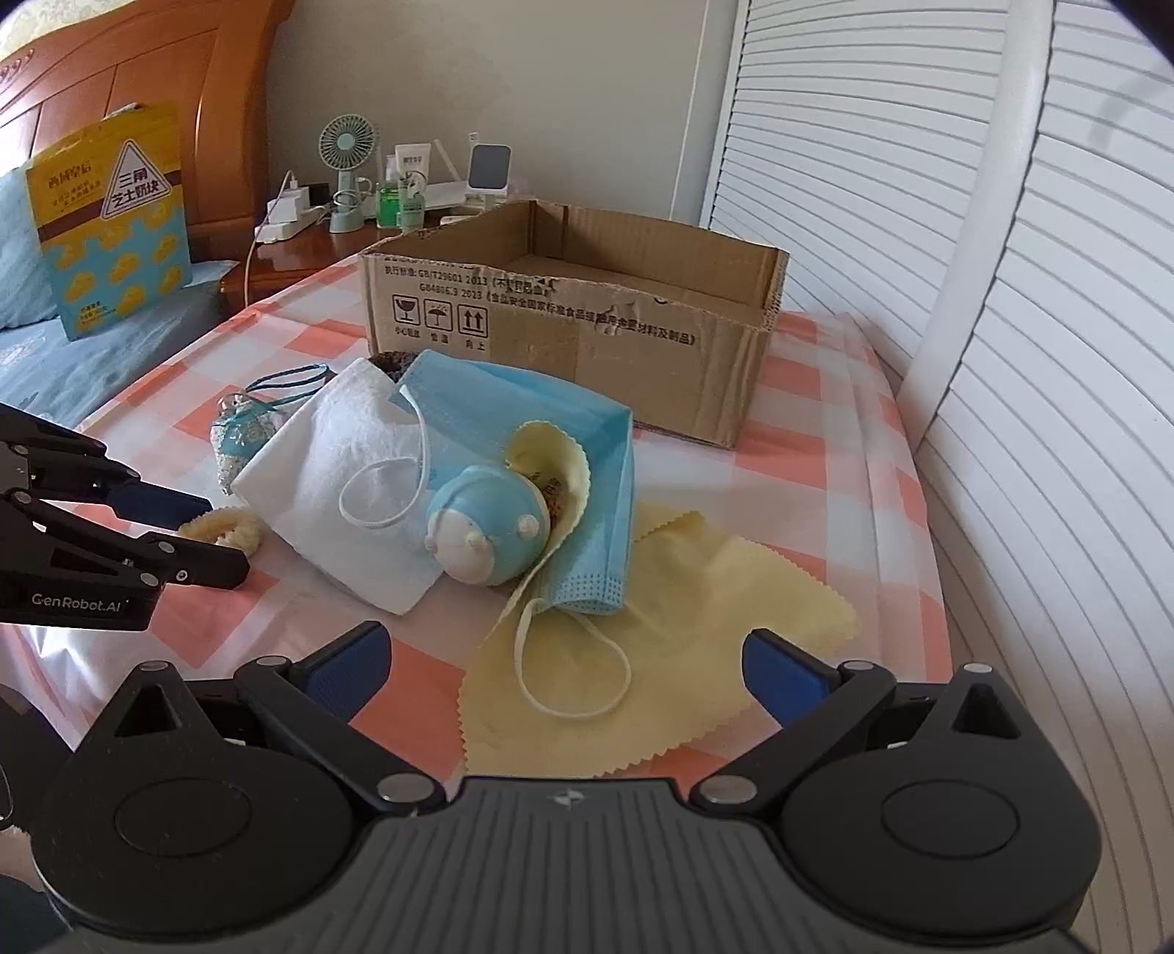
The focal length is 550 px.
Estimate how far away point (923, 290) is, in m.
0.405
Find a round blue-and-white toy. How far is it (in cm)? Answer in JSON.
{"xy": [486, 518], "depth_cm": 19.5}
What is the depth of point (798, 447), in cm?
31.2
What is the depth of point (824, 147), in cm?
53.3
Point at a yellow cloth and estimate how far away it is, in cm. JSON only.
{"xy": [703, 588], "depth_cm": 21.6}
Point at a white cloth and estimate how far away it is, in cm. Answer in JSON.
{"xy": [348, 428], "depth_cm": 23.5}
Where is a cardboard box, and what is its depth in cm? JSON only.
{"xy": [650, 312], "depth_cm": 26.4}
